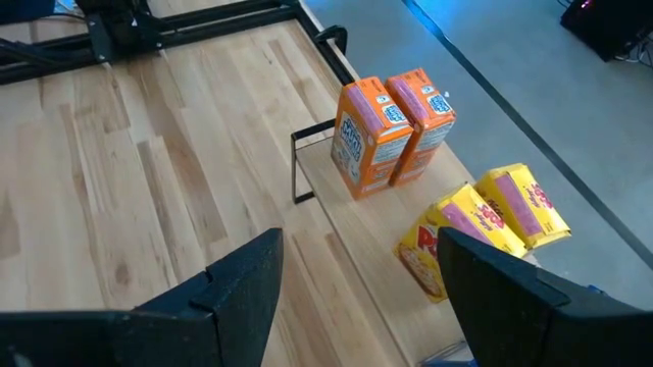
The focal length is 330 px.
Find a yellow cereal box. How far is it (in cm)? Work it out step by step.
Position in the image: (508, 189)
Edge pixels: (495, 169), (546, 243)
Span in the image = sqrt((546 - 495)^2 + (243 - 169)^2) = 90 px
Physical span ≈ 7.1 cm
Distance from the camera = focal length * physical span / span in the image = 330 * 7.1 / 90 = 26.0 cm
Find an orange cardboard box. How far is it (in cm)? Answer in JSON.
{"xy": [372, 133], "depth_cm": 30.0}
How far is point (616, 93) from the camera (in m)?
2.081
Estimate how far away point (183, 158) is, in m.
0.571
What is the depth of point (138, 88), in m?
0.637
